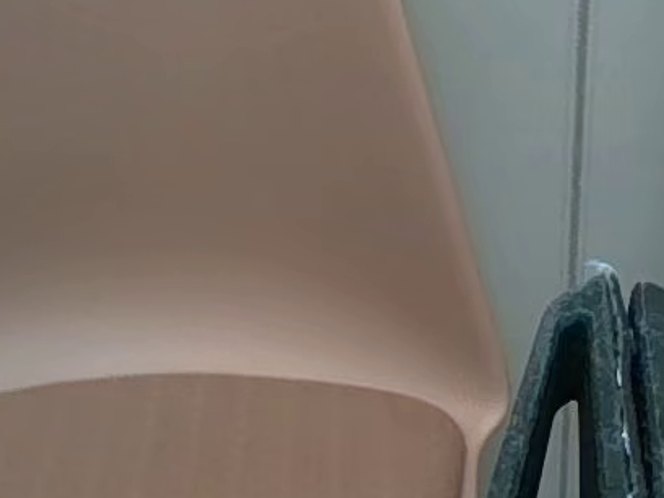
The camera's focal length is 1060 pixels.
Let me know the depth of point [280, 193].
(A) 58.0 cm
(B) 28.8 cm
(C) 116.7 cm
(A)
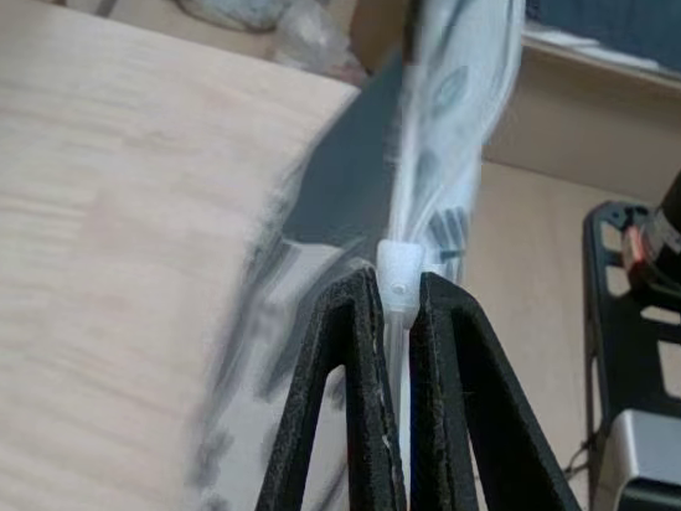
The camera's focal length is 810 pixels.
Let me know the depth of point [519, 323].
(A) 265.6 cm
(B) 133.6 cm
(B)
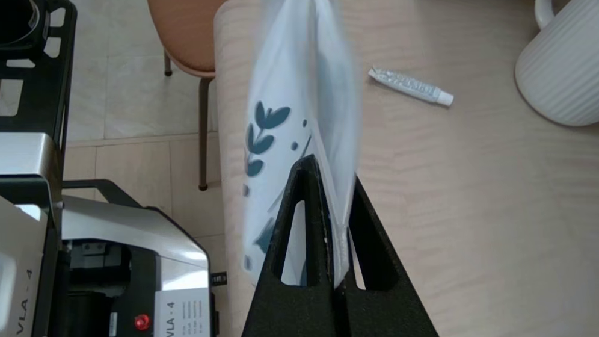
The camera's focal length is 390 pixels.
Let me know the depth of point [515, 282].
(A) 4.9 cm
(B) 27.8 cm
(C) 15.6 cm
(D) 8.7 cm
(B)
